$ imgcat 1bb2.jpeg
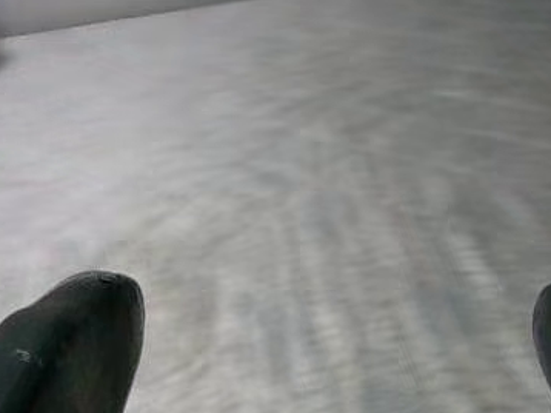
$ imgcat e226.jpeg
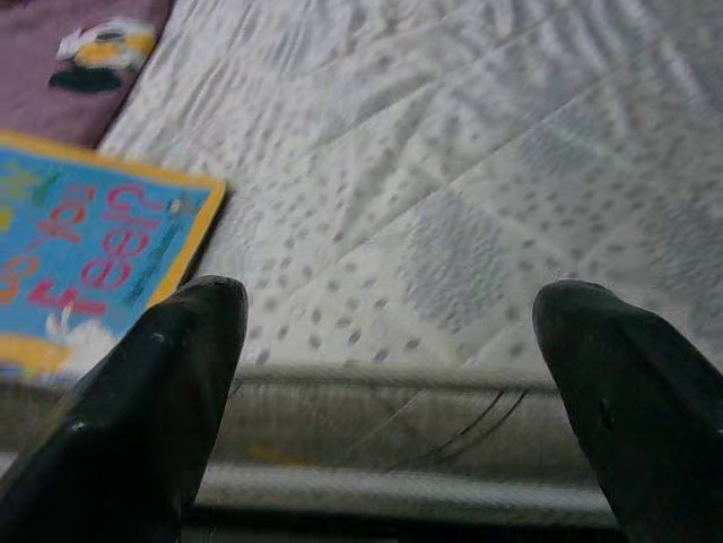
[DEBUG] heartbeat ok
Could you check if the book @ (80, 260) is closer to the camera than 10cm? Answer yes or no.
no
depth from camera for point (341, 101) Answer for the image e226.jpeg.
39.1cm
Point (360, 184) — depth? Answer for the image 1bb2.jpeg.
73.5cm
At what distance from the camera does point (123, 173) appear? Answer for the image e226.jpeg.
32.6cm
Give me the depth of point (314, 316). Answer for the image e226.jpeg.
26.4cm
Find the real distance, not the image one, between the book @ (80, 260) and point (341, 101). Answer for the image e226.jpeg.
23.6cm
